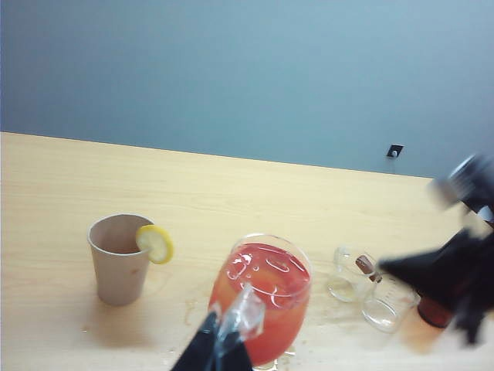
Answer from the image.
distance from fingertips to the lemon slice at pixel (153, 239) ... 0.313 m.
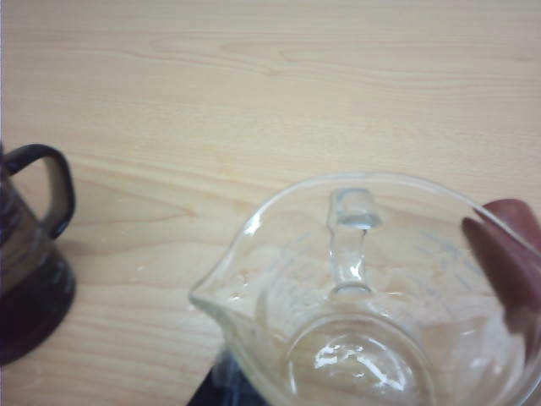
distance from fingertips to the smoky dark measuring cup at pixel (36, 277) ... 0.080 m.
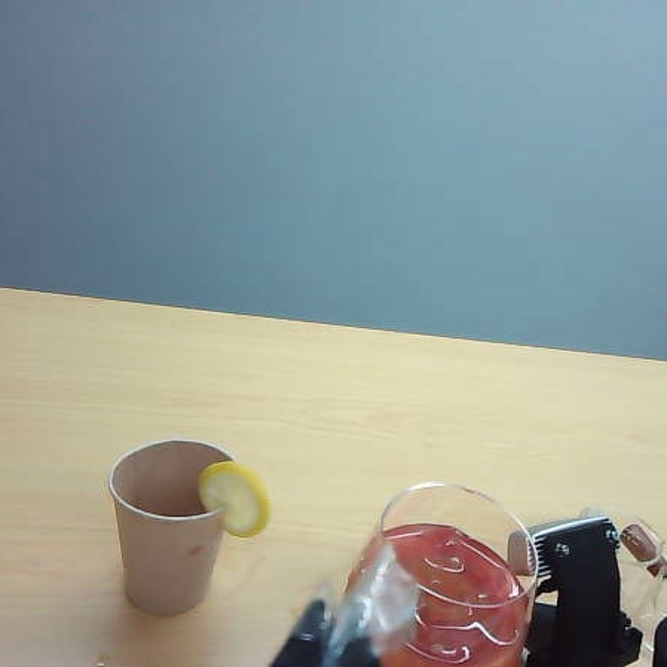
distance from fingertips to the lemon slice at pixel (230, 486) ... 0.313 m.
